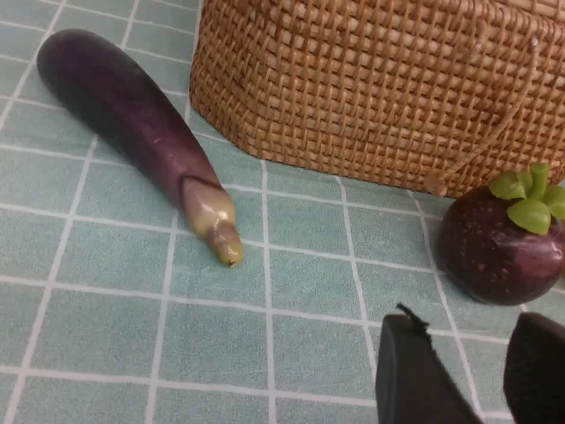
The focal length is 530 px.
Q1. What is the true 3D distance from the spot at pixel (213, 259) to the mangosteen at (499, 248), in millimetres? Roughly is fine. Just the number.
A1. 144

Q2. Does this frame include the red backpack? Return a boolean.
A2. False

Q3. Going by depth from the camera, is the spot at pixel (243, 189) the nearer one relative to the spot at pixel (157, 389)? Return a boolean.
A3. False

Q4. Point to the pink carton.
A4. Not found.

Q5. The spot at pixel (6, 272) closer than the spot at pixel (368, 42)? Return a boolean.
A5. True

